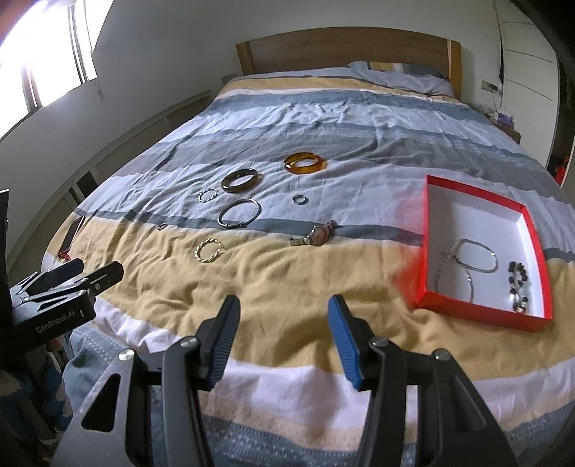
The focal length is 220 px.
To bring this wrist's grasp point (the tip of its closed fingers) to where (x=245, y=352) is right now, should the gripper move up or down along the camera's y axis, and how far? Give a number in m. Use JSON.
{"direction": "down", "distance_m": 0.070}

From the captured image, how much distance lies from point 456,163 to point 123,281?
0.688 m

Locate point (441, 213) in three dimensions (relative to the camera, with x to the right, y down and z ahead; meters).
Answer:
(0.238, -0.043, 0.271)

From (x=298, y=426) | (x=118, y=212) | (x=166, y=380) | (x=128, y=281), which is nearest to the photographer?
(x=166, y=380)

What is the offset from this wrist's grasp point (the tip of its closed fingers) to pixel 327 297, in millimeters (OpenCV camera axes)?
(43, 20, 90)

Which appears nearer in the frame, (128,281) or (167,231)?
(128,281)

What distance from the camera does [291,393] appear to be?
0.494 ft

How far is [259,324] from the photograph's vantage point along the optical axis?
0.202 m

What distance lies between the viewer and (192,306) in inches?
9.12

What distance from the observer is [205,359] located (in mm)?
65

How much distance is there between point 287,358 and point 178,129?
3.647ft

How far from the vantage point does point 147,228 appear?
1.206 feet

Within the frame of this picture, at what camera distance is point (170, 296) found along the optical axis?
248mm

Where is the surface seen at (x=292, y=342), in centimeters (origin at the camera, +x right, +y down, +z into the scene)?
(0.8, 9.4, 19.0)

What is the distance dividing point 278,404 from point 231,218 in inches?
10.66

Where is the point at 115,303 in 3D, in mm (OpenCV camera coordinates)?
(-262, 95, 258)

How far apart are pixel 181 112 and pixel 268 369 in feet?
6.800

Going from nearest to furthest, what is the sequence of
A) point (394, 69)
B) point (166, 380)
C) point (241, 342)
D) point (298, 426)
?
1. point (166, 380)
2. point (298, 426)
3. point (241, 342)
4. point (394, 69)

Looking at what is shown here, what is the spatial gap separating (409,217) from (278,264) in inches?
7.75

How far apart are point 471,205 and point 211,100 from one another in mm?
2387

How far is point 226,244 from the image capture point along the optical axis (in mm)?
302

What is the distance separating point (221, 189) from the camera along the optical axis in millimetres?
408

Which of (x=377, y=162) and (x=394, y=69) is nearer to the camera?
(x=377, y=162)

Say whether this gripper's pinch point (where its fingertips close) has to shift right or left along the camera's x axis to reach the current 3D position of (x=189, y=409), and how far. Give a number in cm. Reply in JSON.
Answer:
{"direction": "left", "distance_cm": 2.7}

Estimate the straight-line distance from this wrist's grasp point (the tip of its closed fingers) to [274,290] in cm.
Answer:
10.3

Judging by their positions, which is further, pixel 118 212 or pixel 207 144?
pixel 207 144

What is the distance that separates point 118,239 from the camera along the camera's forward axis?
36.5 cm
